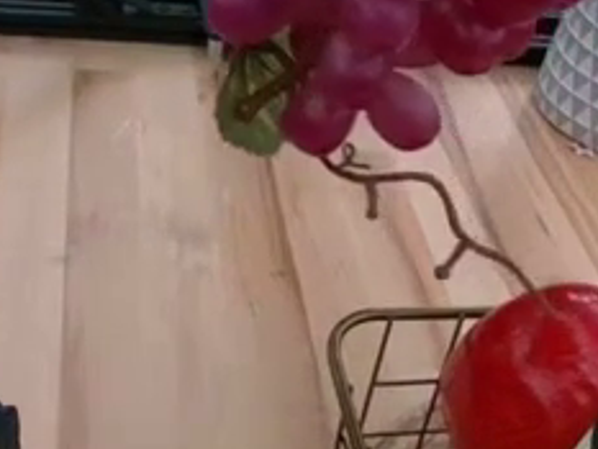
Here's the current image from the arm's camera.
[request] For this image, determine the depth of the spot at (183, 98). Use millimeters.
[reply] Looks like 618 mm.
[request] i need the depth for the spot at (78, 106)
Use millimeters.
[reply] Close to 589 mm.
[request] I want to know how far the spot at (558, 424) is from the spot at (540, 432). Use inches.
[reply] That's roughly 0.2 in.
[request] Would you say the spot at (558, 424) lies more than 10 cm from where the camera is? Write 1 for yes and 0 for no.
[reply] 1
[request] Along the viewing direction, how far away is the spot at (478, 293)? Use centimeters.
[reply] Roughly 51.8 cm.
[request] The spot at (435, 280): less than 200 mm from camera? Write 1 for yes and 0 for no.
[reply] 0
